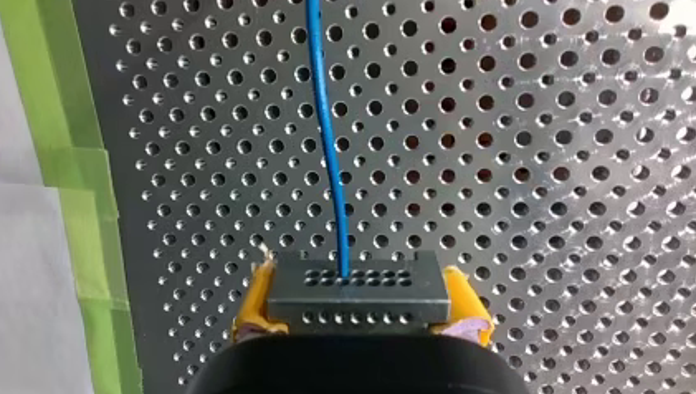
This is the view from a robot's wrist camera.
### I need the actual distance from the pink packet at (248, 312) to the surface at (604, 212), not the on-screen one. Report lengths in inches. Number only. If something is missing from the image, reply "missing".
missing

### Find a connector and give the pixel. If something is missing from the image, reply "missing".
(359, 315)

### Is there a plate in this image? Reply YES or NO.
YES

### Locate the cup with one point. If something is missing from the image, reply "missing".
missing

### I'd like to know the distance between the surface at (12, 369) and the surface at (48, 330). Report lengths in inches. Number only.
2.6

